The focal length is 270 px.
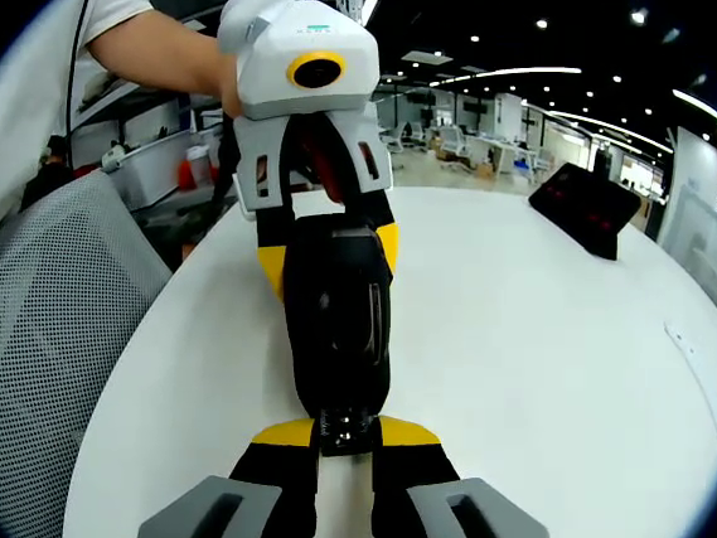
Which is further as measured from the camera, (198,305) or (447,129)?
(447,129)

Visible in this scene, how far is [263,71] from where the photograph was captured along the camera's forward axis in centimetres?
9.6

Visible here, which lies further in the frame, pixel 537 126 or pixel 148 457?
pixel 537 126

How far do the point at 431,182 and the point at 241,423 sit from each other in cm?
324.9

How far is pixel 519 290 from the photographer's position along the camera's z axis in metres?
0.21

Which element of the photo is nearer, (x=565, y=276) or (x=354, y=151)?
(x=354, y=151)

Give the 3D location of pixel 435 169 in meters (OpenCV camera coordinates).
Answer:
(1.157, -1.501, 3.702)

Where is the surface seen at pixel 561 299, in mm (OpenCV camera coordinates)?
(193, 25, 199)

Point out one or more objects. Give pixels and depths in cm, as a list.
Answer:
- hook (345, 434): 10.5 cm

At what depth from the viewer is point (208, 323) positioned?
185 millimetres

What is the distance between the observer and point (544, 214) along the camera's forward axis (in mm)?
387

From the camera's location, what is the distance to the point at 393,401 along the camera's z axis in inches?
5.20

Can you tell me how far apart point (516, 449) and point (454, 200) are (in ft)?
1.29

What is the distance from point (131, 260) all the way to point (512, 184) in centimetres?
400.9

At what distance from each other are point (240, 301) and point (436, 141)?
5.00 meters

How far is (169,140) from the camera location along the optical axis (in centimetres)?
84.5

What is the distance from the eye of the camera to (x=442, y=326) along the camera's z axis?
0.589ft

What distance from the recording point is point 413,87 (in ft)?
14.39
